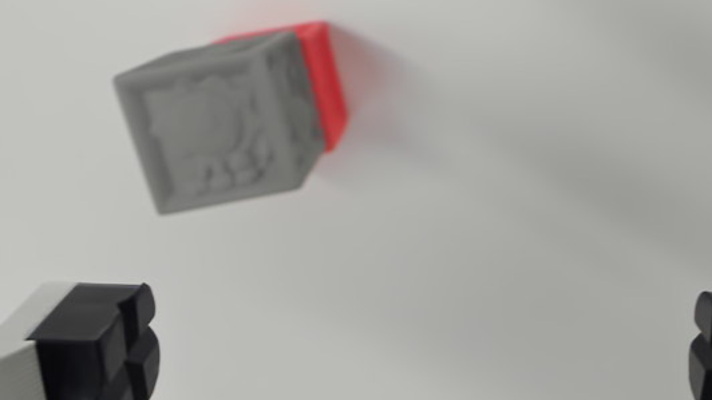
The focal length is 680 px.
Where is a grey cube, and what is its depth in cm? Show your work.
Pixel: (221, 115)
Edge pixels: (134, 142), (315, 104)
Size in pixels = sqrt((315 - 134)**2 + (142 - 104)**2) = 185 px
True size ~ 7.1 cm
Distance = focal length * true size / size in pixels = 680 * 7.1 / 185 = 26.1 cm
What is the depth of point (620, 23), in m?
0.338
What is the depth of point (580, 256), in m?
0.371
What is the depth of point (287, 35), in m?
0.275
